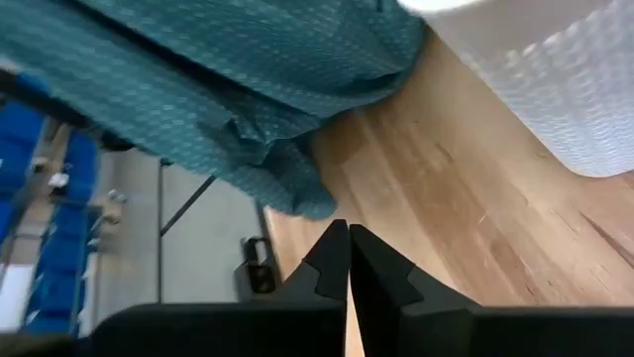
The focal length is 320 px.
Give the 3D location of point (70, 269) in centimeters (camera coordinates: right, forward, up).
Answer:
(-211.8, 271.6, -75.5)

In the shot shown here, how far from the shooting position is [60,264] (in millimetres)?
2700

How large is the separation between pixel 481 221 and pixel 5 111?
4.217 meters

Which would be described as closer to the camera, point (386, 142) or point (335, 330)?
point (335, 330)

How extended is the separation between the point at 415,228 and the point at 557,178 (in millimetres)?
114

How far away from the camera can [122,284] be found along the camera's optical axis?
2737 millimetres

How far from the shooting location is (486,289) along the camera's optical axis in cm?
24.0

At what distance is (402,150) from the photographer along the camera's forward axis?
32.5 centimetres

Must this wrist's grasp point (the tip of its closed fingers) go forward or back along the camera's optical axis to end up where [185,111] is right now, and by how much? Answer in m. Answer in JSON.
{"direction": "forward", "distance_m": 0.110}

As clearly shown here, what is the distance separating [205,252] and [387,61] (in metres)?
1.895

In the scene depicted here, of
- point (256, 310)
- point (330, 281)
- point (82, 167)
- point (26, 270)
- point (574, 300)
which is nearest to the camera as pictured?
point (256, 310)

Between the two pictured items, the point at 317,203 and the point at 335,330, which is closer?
the point at 335,330

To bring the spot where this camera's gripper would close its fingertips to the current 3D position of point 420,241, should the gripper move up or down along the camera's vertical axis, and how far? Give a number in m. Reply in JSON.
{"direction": "down", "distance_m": 0.036}

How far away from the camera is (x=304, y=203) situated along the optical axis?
34.8 centimetres

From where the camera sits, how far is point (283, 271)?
39.7 cm

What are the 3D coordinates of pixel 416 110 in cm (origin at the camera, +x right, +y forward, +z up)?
(10.0, 32.6, 7.2)

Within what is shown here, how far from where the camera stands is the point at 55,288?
256.0 cm

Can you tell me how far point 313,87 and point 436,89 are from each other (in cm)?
13.3

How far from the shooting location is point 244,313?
0.034 m

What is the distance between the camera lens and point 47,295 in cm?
248.8

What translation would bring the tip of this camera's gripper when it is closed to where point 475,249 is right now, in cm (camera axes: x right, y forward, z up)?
(11.4, 14.4, -3.6)

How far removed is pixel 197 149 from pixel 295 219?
19.6cm

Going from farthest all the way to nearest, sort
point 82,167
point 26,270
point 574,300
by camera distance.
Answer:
1. point 82,167
2. point 26,270
3. point 574,300

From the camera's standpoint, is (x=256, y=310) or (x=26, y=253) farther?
(x=26, y=253)

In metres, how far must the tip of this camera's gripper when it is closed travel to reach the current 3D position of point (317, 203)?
0.248

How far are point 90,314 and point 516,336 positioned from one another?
11.374 feet

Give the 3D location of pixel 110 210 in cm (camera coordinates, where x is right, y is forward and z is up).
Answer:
(-217.0, 332.2, -31.1)
